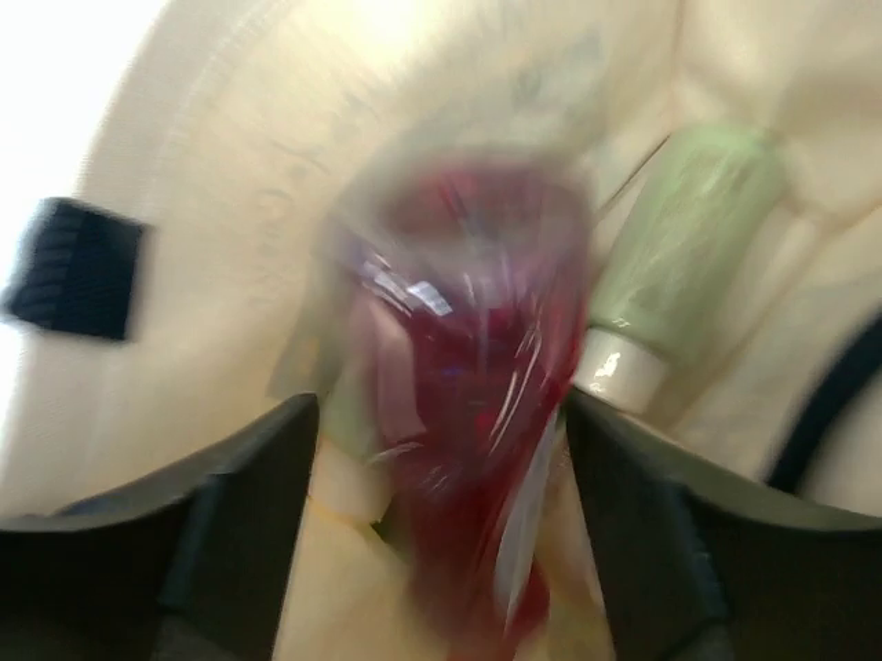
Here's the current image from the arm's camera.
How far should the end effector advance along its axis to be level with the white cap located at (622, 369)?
9.4 centimeters in the pointing direction.
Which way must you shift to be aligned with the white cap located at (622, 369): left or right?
For the white cap located at (622, 369), it's right.
